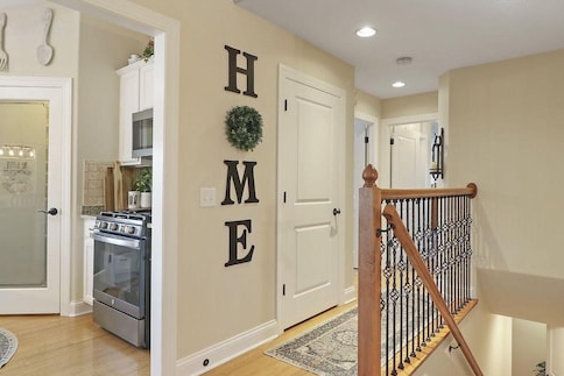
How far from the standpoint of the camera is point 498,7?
2.48 metres

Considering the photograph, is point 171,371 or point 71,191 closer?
point 171,371

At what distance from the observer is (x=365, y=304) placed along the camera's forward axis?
2034 mm

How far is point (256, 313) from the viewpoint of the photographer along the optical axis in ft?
9.30

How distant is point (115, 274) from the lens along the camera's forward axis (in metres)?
3.02

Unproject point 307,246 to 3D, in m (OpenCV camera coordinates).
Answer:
(0.23, 0.51, 3.26)

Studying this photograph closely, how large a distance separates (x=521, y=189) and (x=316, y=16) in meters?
2.45

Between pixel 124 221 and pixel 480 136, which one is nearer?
pixel 124 221

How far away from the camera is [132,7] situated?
2.10m

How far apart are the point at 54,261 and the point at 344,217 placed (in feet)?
9.02

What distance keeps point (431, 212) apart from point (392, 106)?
255cm

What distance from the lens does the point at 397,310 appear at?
3.50m

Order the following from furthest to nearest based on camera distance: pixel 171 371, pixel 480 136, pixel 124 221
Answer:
pixel 480 136 → pixel 124 221 → pixel 171 371

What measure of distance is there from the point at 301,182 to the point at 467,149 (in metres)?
1.84

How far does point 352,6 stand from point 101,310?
3006 mm

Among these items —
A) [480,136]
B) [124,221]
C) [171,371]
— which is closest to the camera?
[171,371]

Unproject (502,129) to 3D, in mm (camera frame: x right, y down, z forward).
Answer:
(2146, -566, 3483)

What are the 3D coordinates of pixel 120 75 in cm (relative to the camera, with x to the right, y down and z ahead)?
(-160, -113, 392)

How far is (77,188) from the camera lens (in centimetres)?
373

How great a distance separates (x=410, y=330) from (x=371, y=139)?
2.83 meters

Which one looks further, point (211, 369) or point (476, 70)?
point (476, 70)

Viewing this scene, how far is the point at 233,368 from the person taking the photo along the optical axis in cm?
251

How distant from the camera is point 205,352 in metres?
2.48
